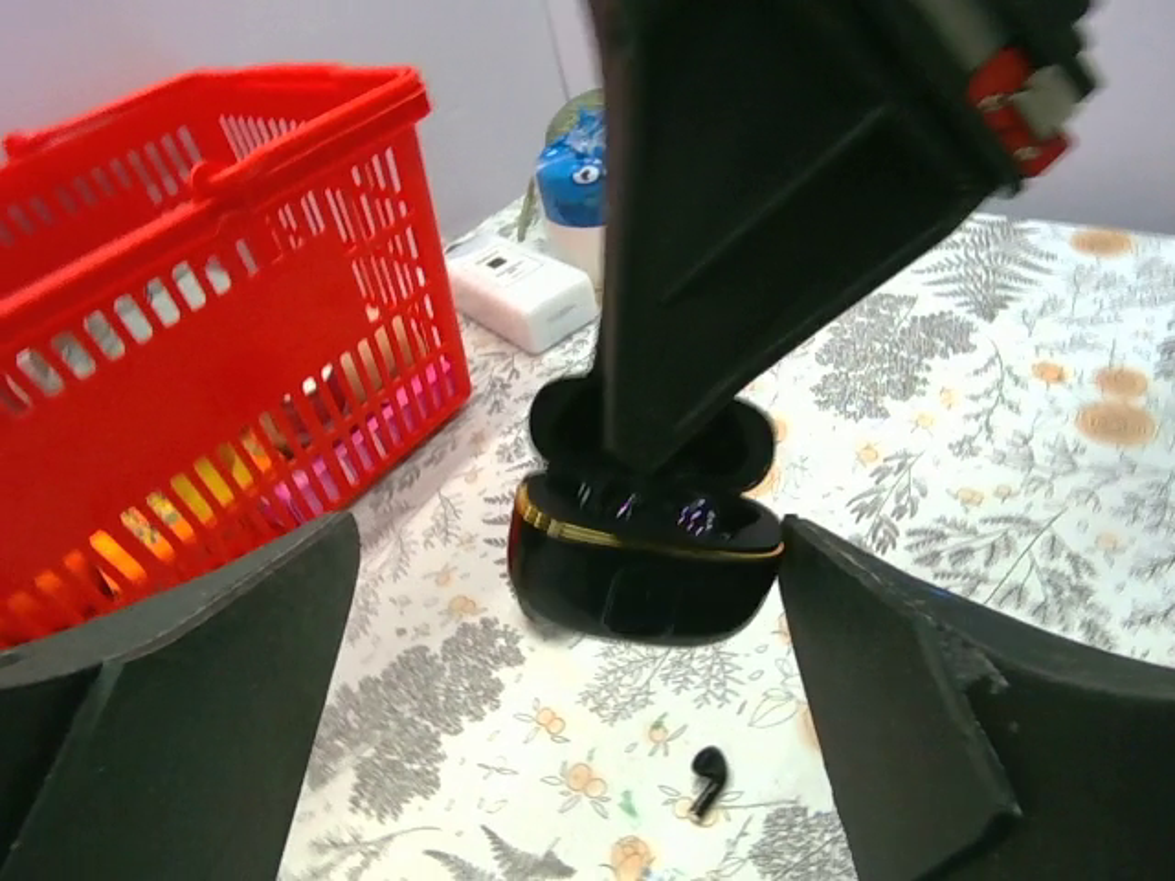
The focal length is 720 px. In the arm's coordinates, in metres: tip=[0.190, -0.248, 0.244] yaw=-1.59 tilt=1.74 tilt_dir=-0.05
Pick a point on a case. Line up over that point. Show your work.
Case: pixel (643, 584)
Going straight down, the gripper lands at: (566, 534)
Offset right in the picture ≈ 0.015 m
Offset up in the picture ≈ -0.017 m
Picture right, in the arm's axes = (cos(yaw), sin(yaw)) = (cos(-1.59), sin(-1.59)) = (-0.019, -1.000)
Picture up, in the arm's axes = (-sin(yaw), cos(yaw)) = (1.000, -0.019)
Move = offset right × picture right + offset up × picture up = 0.015 × (-0.019, -1.000) + (-0.017) × (1.000, -0.019) = (-0.017, -0.015) m
Goal = tip + move = (0.190, -0.248) + (-0.017, -0.015) = (0.173, -0.263) m
Distance to move = √((-0.017)² + (-0.015)²) = 0.023 m
Lined up before moving (within 0.02 m)? 0.023 ≥ 0.02, so no
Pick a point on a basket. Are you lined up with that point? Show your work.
Basket: pixel (221, 312)
Going straight down, the gripper lands at: (566, 534)
Offset right in the picture ≈ -0.200 m
Offset up in the picture ≈ 0.233 m
Picture right, in the arm's axes = (cos(yaw), sin(yaw)) = (cos(-1.59), sin(-1.59)) = (-0.019, -1.000)
Picture up, in the arm's axes = (-sin(yaw), cos(yaw)) = (1.000, -0.019)
Move = offset right × picture right + offset up × picture up = -0.200 × (-0.019, -1.000) + 0.233 × (1.000, -0.019) = (0.237, 0.196) m
Goal = tip + move = (0.190, -0.248) + (0.237, 0.196) = (0.427, -0.052) m
Distance to move = √(0.237² + 0.196²) = 0.308 m
Lined up (within 0.02 m)? 0.308 ≥ 0.02, so no
